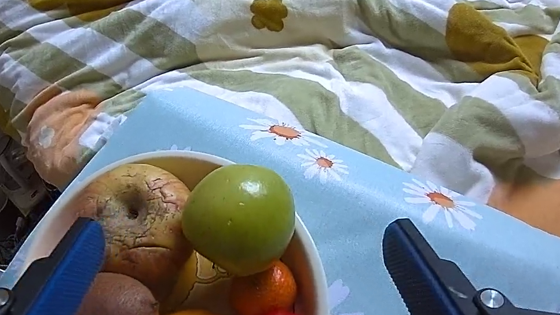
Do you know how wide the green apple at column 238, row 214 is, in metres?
0.051 m.

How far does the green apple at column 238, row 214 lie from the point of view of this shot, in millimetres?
152 mm.

